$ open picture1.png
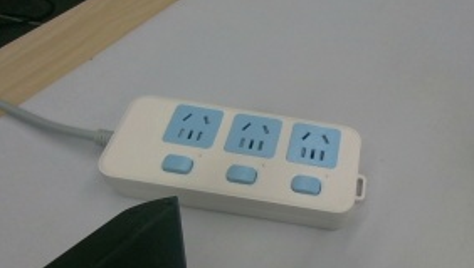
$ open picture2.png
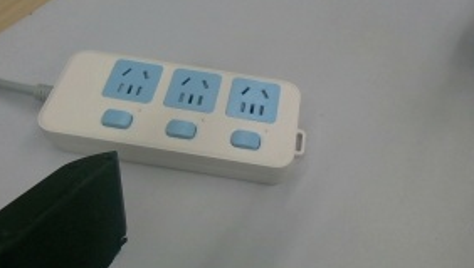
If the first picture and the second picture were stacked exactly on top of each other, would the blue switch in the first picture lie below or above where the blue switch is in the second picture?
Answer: below
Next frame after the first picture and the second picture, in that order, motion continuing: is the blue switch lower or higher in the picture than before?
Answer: higher
